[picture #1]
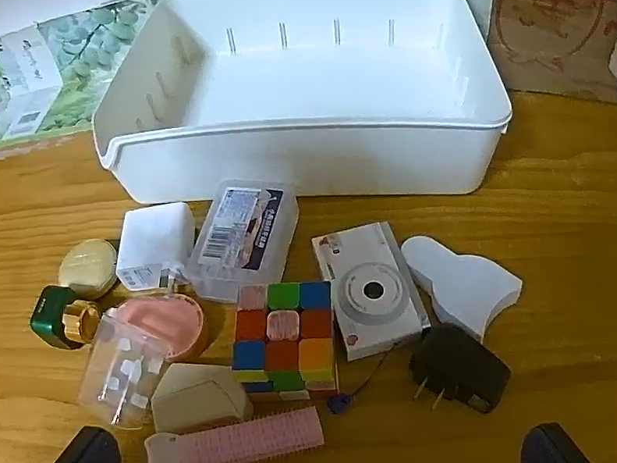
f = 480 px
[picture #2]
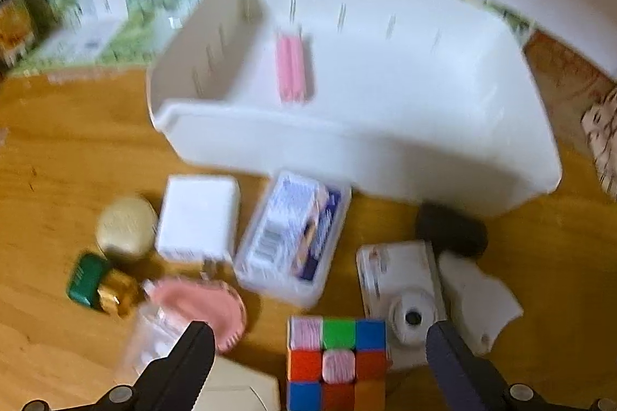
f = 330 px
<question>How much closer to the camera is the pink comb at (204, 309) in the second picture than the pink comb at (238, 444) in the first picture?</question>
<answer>5.6 cm</answer>
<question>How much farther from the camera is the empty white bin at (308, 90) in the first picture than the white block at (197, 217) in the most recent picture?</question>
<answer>23.3 cm</answer>
